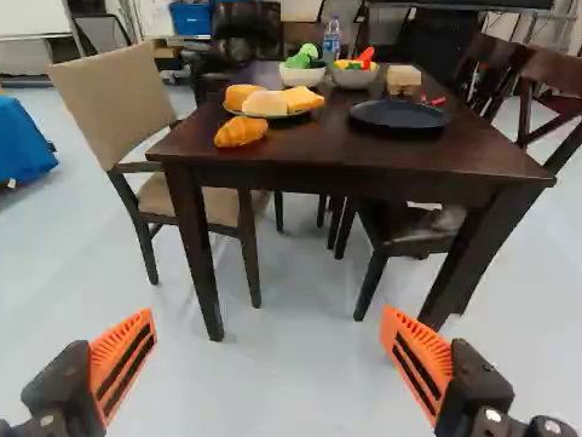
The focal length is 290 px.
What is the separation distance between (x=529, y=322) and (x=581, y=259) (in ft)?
2.019

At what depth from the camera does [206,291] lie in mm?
823

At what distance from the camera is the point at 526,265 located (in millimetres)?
1385

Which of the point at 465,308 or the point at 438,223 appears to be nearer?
the point at 438,223

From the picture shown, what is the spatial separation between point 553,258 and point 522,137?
83.7 cm

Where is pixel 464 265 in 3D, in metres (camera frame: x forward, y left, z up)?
(0.687, -0.397, -0.111)

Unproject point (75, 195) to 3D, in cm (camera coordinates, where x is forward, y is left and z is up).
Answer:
(185.7, 145.2, 15.8)

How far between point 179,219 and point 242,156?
0.213 m

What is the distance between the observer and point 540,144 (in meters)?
2.707

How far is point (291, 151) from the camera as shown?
24.29 inches

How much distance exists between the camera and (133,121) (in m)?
0.955

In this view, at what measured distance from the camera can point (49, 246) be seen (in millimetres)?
1416

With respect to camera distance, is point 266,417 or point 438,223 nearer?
point 266,417

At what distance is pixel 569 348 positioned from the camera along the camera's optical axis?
1023 mm

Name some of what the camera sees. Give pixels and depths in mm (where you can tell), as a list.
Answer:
- light brown block (403, 80): 998 mm
- croissant (241, 131): 624 mm
- dark wooden tabletop (353, 164): 579 mm
- empty dark plate (401, 115): 833 mm
- clear bottle (333, 40)
- beige armchair (116, 93): 880 mm

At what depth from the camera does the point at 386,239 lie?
0.870 metres

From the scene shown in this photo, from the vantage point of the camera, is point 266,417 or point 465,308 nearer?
point 266,417

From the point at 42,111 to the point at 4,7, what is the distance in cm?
177.3
